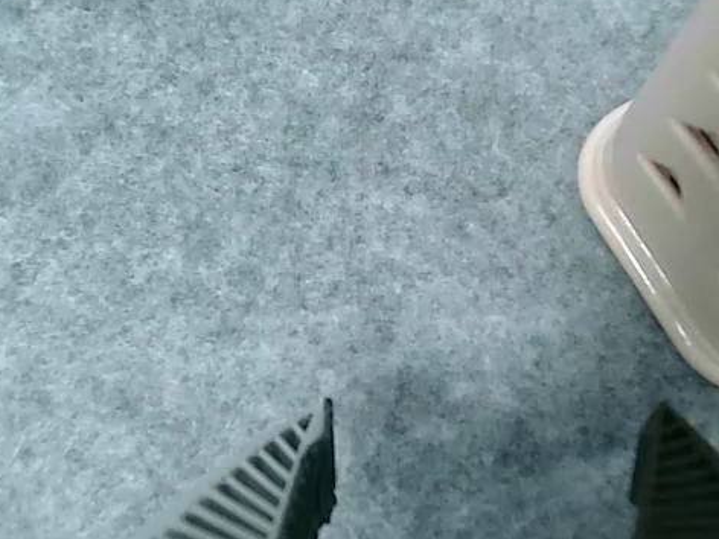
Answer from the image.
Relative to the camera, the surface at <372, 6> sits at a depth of 15 cm.
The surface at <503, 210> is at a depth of 14 cm.
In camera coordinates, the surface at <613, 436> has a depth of 13 cm.
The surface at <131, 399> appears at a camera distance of 14 cm.
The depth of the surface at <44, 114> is 15 cm.
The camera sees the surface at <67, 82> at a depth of 15 cm.
